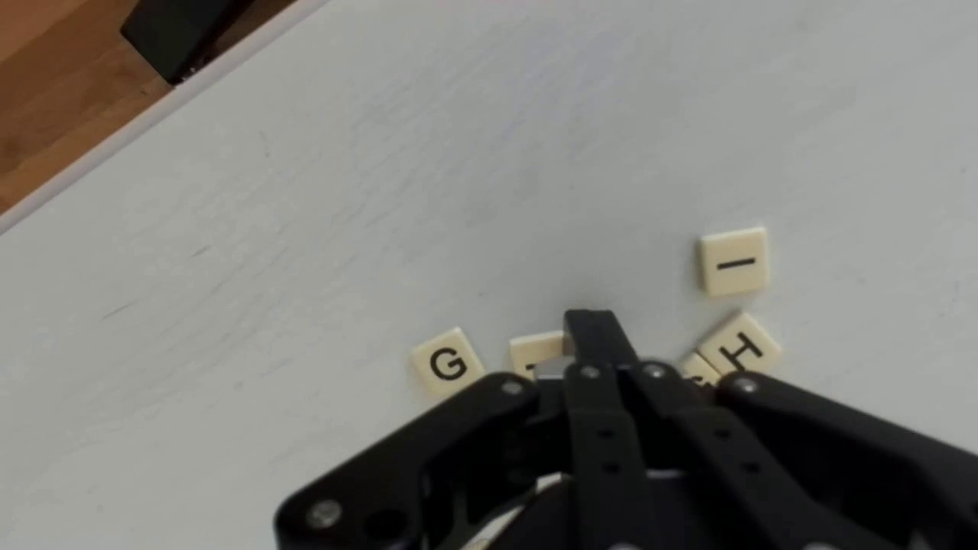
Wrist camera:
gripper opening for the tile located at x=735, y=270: 2.0 centimeters
